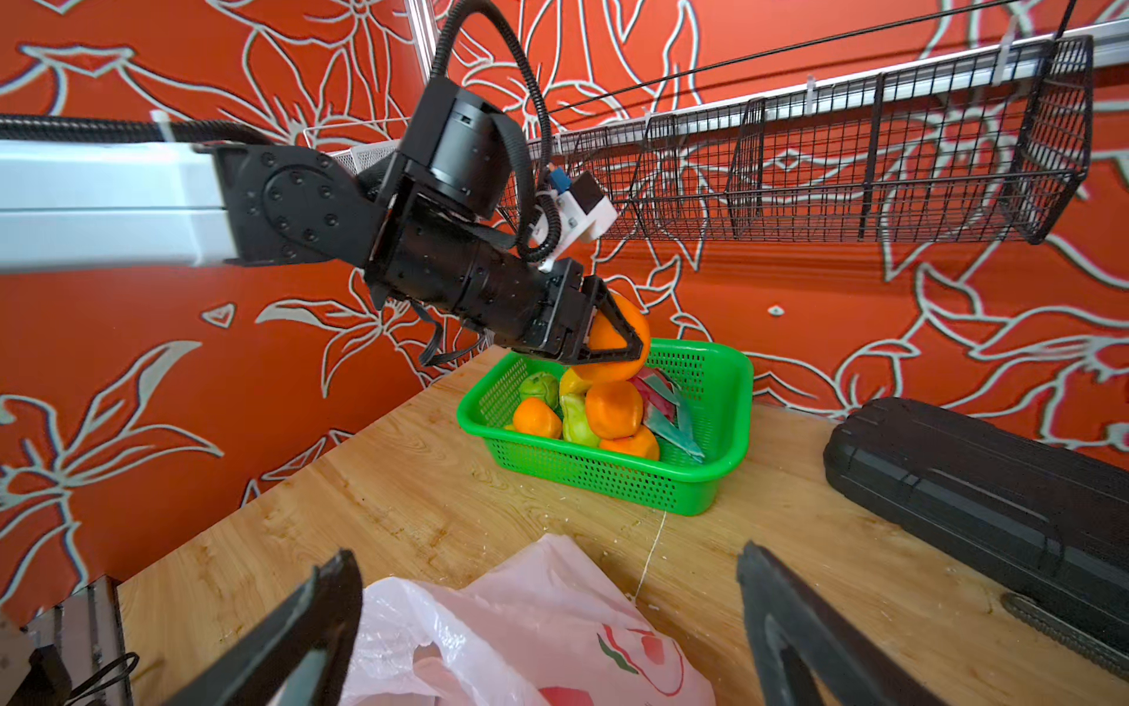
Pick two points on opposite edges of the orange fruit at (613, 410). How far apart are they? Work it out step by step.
Physical size ~ 7.4 cm
Edge pixels: (586, 413), (643, 407)
Apparent size = sqrt((643 - 586)**2 + (413 - 407)**2) = 57 px
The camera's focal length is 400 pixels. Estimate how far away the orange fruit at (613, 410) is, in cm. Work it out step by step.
Depth = focal length * physical size / apparent size = 400 * 7.4 / 57 = 51.9 cm
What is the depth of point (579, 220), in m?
0.320
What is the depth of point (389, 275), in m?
0.253
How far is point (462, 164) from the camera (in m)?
0.246
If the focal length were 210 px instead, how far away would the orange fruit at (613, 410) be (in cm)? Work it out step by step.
Depth = focal length * physical size / apparent size = 210 * 7.4 / 57 = 27.3 cm
